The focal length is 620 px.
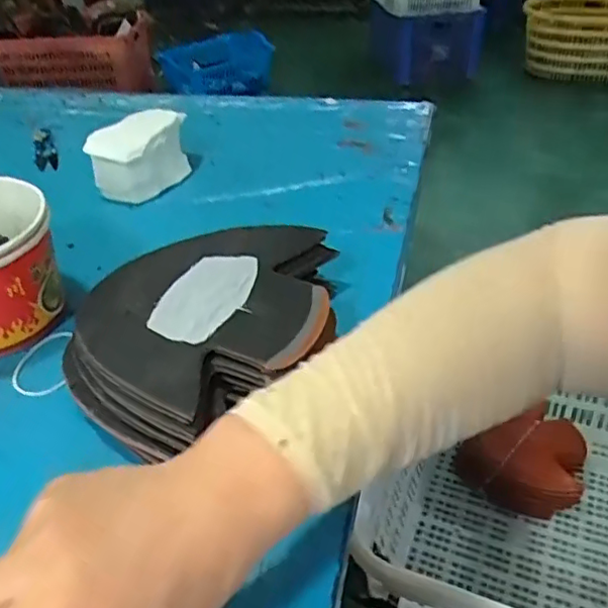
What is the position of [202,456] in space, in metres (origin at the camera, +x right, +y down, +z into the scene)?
(-0.040, 0.061, 0.247)

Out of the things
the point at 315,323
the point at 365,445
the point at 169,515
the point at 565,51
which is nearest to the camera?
the point at 169,515

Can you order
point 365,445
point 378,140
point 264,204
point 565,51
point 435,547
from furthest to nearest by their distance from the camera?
point 565,51
point 435,547
point 378,140
point 264,204
point 365,445

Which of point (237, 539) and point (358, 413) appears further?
point (358, 413)

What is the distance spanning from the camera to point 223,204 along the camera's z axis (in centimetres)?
61.1

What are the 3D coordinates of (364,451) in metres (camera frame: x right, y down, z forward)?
(0.025, 0.061, 0.255)

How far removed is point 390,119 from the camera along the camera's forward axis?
75.1 centimetres

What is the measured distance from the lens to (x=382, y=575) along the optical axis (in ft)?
2.378

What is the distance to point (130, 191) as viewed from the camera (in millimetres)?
598

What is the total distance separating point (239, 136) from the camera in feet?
2.398

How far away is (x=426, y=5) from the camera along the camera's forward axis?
2.342 meters

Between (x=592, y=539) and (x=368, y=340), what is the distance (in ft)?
3.459

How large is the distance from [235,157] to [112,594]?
565 millimetres

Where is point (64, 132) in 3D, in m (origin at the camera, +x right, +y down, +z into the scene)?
(-0.299, -0.213, 0.771)

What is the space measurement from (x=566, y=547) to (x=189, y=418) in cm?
102.4

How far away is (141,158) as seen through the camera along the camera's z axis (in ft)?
1.925

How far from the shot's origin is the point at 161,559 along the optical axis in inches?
8.14

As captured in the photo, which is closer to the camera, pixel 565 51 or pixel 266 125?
pixel 266 125

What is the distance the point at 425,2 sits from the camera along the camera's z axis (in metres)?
2.358

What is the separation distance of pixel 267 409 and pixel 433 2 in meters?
2.377

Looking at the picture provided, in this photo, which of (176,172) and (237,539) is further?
(176,172)

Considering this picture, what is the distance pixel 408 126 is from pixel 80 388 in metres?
0.496

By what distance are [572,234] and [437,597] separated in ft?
1.846
